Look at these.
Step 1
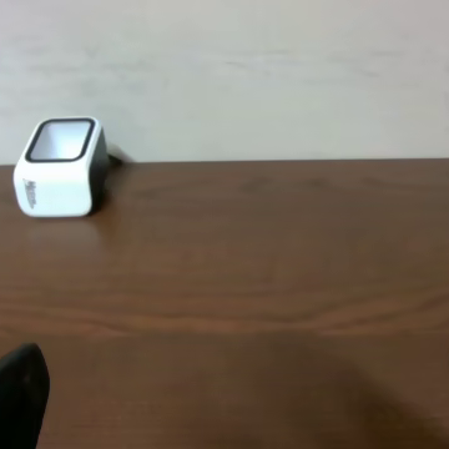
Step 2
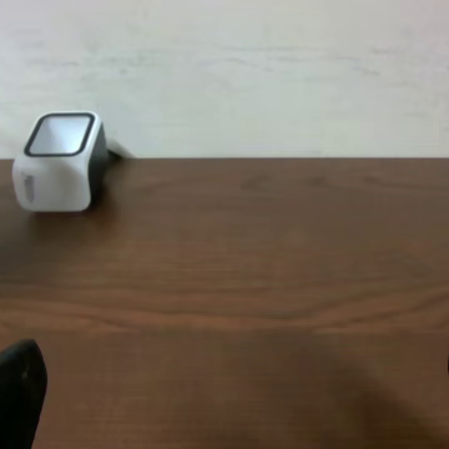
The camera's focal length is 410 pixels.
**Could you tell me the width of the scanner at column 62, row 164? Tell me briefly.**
The scanner at column 62, row 164 is roughly 0.097 m across.

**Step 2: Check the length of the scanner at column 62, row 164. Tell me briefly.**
A ruler laid along the scanner at column 62, row 164 would read about 0.137 m.

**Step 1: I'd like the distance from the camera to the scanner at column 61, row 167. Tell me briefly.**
Measured from the camera, the scanner at column 61, row 167 is 0.451 m away.

